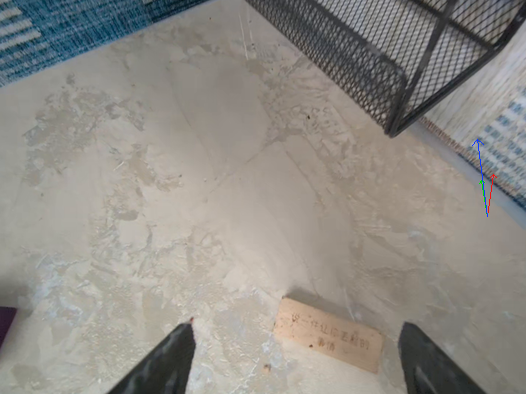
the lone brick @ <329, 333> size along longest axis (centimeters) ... 7.6
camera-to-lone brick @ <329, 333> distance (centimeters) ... 17.4
